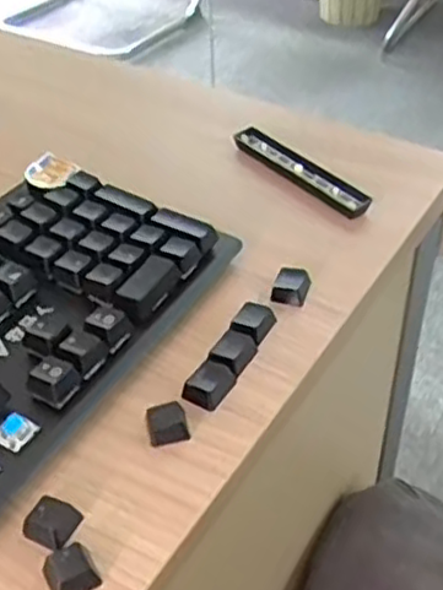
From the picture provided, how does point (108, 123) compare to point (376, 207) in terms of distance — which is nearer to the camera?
point (376, 207)

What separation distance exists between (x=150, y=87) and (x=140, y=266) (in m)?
0.233

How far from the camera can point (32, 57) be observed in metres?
0.649

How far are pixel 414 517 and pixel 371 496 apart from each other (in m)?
0.037

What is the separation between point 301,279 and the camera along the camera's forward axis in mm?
420

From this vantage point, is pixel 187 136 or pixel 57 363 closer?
pixel 57 363

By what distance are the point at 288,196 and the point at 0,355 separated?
0.694 feet

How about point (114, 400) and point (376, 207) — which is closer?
point (114, 400)

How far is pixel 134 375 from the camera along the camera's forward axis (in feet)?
1.248

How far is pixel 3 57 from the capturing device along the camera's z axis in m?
0.661

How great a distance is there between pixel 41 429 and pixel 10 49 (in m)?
0.438

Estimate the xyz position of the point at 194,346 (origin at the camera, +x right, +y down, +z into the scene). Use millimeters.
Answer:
(-13, 26, 396)

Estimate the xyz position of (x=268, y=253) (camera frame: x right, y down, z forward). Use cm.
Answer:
(2.7, -2.4, 45.3)

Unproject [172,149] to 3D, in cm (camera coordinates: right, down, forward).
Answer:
(-3.5, -10.5, 55.6)

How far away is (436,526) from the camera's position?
1.828ft

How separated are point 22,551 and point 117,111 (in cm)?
35.5

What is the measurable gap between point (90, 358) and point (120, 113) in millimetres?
276

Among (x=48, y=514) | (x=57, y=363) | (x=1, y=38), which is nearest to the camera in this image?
(x=48, y=514)

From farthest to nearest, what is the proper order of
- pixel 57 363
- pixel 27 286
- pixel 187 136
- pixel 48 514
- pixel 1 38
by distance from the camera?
pixel 1 38, pixel 187 136, pixel 27 286, pixel 57 363, pixel 48 514

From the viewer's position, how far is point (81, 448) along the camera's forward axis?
1.135 ft

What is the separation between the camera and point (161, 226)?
42.2 centimetres

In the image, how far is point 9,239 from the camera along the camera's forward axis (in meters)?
0.407

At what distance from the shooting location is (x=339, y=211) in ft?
1.567
